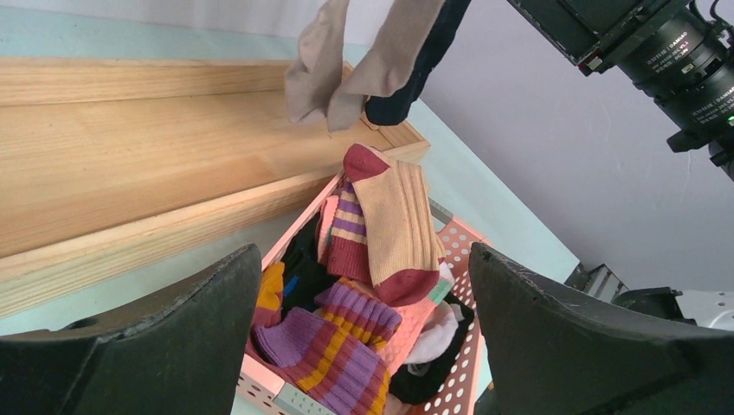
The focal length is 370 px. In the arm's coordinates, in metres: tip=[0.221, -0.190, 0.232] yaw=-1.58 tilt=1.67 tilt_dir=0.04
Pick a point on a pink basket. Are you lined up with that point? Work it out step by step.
Pink basket: at (276, 397)
Where the gripper would land if it went straight down: (265, 381)
Offset right in the picture ≈ 0.010 m
Offset up in the picture ≈ -0.007 m
Picture right, in the arm's axes = (cos(yaw), sin(yaw)) = (cos(-1.58), sin(-1.58)) = (-0.009, -1.000)
Picture up, in the arm's axes = (-sin(yaw), cos(yaw)) = (1.000, -0.009)
Move = offset right · picture right + offset up · picture up = 0.010 · (-0.009, -1.000) + (-0.007) · (1.000, -0.009) = (-0.007, -0.010) m
Target = tip + move = (0.221, -0.190) + (-0.007, -0.010) = (0.214, -0.200) m
Length of the move = √((-0.007)² + (-0.010)²) = 0.012 m
Lined up (within 0.02 m)? 0.012 < 0.02, so yes
